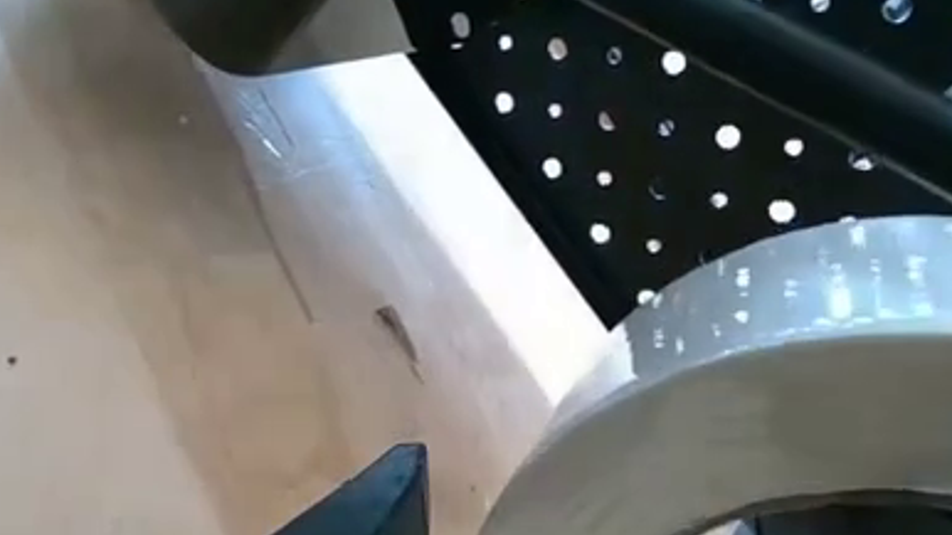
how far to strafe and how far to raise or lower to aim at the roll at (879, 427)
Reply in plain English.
Aiming the tool tip at the roll at (879, 427) without moving forward requires 24 millimeters to the right and 21 millimeters up.
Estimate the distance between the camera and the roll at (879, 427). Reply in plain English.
From the viewpoint of this photo, the roll at (879, 427) is 77 millimeters away.
